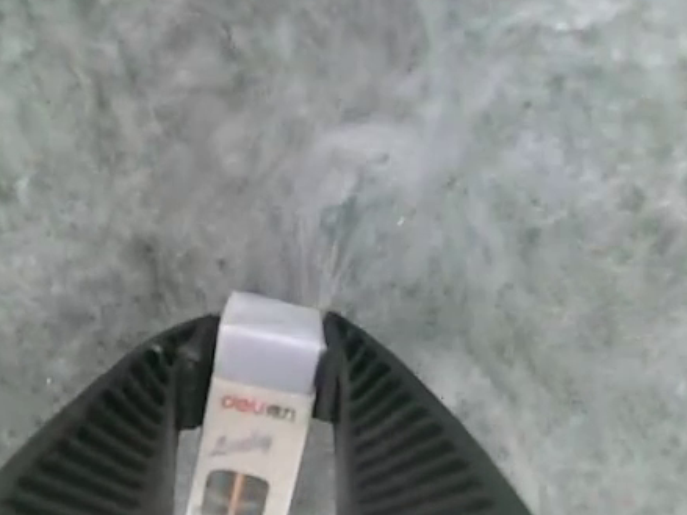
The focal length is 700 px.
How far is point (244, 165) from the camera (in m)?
0.144
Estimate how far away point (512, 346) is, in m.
0.155
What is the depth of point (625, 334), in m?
0.154
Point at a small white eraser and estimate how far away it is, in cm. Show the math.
Pixel: (255, 418)
Edge pixels: (200, 444), (298, 463)
Apparent size = √((298 - 200)² + (463 - 444)²) = 100 px
Physical size ≈ 1.7 cm
Distance from the camera = focal length × physical size / apparent size = 700 × 1.7 / 100 = 11.9 cm
